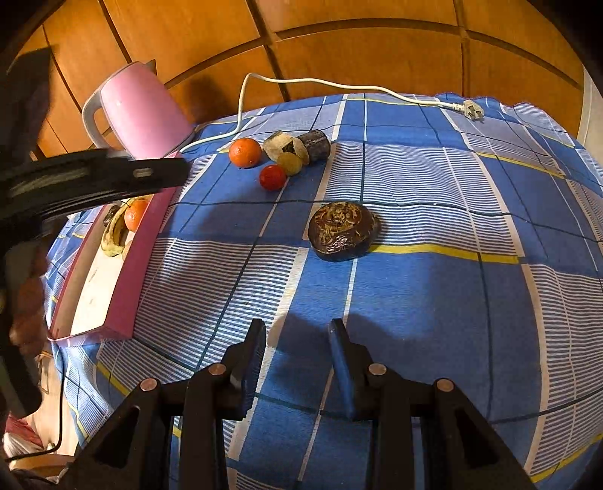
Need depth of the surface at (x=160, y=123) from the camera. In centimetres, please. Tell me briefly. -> The surface at (x=160, y=123) appears at a camera distance of 32.8 cm.
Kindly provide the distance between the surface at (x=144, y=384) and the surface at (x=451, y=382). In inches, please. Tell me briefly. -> The distance of the surface at (x=144, y=384) from the surface at (x=451, y=382) is about 4.3 in.
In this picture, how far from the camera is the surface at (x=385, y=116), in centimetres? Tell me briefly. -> Along the camera's viewing axis, the surface at (x=385, y=116) is 26.5 cm out.
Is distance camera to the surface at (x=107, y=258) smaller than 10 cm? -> Nope
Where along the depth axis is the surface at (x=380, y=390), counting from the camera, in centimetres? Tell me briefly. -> In this image, the depth of the surface at (x=380, y=390) is roughly 6.6 cm.
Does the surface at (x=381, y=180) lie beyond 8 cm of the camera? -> Yep
